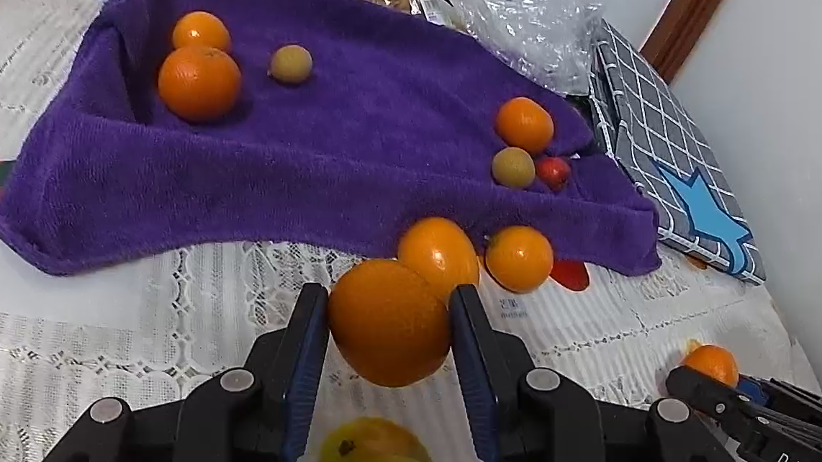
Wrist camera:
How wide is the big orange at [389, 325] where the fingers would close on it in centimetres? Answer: approximately 2.9 cm
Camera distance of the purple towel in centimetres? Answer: approximately 25.7 cm
